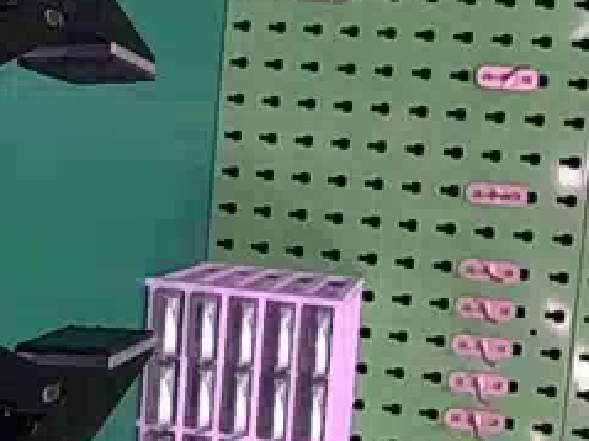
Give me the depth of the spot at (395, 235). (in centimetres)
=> That's 69.5cm.
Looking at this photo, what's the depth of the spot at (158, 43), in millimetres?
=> 592mm from the camera.
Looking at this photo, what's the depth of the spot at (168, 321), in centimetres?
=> The camera is 60.7cm from the spot at (168, 321).
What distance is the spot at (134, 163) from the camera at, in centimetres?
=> Roughly 57.6cm.
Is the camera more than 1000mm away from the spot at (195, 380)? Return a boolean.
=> false
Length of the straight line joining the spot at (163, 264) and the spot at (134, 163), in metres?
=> About 0.139m.
